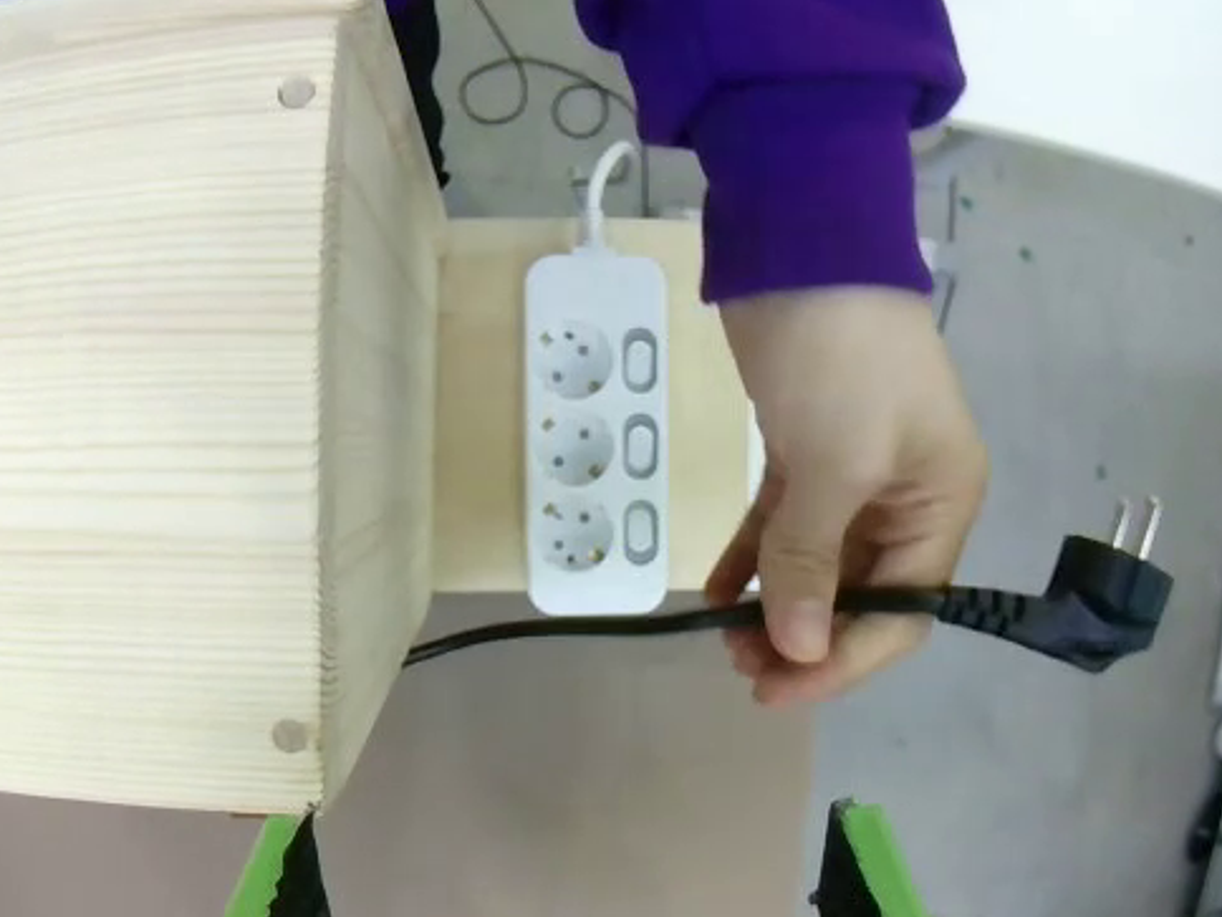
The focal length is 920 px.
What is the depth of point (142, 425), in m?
0.183
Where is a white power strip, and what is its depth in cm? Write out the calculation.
Pixel: (594, 301)
Opposite edges: (526, 380), (665, 380)
Size in pixels = 665 - 526 = 139 px
Physical size ~ 6.7 cm
Depth = focal length * physical size / size in pixels = 920 * 6.7 / 139 = 44.3 cm
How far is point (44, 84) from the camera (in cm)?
16.8
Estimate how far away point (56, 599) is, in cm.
18.8
